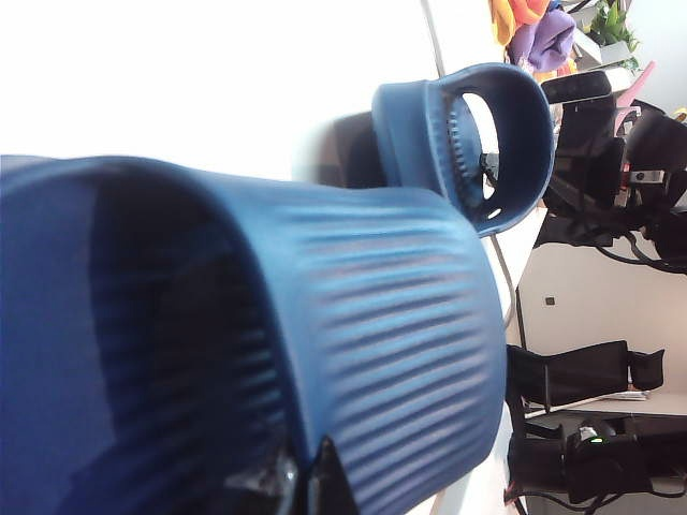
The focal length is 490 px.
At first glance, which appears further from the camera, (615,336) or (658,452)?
(615,336)

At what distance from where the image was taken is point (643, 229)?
1.501 feet

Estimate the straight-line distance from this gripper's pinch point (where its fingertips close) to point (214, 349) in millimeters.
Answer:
30

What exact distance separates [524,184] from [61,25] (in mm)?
268

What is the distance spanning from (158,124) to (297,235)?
0.080 metres

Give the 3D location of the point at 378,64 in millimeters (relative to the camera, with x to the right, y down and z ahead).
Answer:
(17, -125, 316)

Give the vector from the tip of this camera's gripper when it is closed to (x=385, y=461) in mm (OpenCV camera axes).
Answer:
(16, 4, 6)

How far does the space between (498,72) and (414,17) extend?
0.492 ft

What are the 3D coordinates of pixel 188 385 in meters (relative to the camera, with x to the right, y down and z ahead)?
(-0.035, 0.027, 0.105)

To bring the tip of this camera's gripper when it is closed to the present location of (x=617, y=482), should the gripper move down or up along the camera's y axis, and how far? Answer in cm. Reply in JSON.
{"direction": "down", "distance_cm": 19.5}

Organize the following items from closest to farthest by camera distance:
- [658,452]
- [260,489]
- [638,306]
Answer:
[260,489], [658,452], [638,306]

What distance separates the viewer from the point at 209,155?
0.167 metres

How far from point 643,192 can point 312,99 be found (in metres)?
0.361

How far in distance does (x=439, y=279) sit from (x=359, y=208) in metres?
0.027

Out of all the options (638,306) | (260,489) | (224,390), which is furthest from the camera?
(638,306)

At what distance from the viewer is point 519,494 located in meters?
0.557

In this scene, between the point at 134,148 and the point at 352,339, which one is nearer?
the point at 352,339

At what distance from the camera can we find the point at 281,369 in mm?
84

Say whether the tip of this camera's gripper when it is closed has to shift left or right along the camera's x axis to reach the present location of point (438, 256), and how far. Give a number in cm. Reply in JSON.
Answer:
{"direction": "right", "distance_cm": 3.1}

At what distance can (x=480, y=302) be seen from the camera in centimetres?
12.8

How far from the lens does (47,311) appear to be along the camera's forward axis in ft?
0.297

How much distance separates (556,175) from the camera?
0.392m

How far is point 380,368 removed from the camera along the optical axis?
10.1 cm

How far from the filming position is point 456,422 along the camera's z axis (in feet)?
0.387

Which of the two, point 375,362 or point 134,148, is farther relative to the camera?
point 134,148

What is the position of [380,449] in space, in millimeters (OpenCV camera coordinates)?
(6, 39, 100)

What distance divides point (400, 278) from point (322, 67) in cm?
17.3
